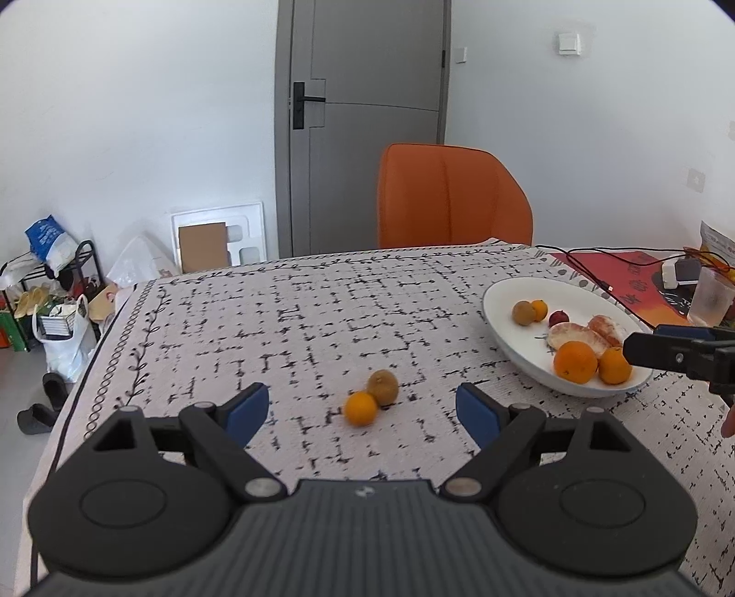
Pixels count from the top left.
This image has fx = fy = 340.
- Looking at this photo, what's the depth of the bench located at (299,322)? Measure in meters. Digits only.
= 0.358
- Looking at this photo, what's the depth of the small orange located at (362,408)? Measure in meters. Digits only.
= 0.240
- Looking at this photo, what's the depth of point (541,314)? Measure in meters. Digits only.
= 0.356
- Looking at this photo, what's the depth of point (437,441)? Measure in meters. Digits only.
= 0.234
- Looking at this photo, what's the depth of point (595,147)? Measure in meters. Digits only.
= 0.820
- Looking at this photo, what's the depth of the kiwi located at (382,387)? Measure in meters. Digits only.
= 0.255
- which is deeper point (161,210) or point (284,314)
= point (161,210)
